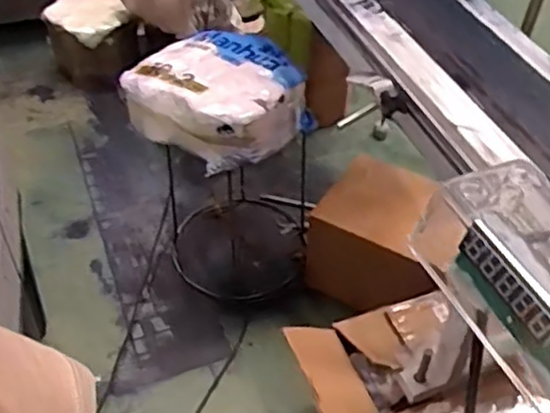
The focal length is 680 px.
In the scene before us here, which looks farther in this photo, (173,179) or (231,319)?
(173,179)

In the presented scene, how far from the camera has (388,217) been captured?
1556mm

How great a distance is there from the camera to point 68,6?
87.69 inches

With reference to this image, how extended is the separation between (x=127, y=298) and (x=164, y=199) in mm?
351

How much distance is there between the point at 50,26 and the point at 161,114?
966 mm

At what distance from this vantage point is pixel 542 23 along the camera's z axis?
1668 millimetres

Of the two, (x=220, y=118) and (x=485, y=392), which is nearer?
(x=485, y=392)

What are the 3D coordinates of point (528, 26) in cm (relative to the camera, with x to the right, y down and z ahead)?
(60.8, -43.3, 165.2)

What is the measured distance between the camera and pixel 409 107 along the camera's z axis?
3.300 ft

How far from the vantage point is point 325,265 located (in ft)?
5.661

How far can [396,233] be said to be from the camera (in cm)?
154.1

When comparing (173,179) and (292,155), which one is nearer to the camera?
(173,179)

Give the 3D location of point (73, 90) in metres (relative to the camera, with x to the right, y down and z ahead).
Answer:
(-0.663, -0.381, 2.246)

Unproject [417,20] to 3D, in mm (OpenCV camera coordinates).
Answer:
(240, -313, 1156)

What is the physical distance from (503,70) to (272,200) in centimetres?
99.1

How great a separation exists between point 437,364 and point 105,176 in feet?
3.896

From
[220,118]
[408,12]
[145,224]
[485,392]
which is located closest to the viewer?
[485,392]

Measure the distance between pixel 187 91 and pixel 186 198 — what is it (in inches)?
22.96

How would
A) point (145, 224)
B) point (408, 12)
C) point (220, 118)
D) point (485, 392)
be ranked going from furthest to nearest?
point (145, 224) → point (220, 118) → point (408, 12) → point (485, 392)

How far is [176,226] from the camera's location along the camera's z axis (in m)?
1.867

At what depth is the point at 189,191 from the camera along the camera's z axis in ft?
6.365

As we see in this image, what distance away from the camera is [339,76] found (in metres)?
1.951

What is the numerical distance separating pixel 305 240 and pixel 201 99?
57.3cm
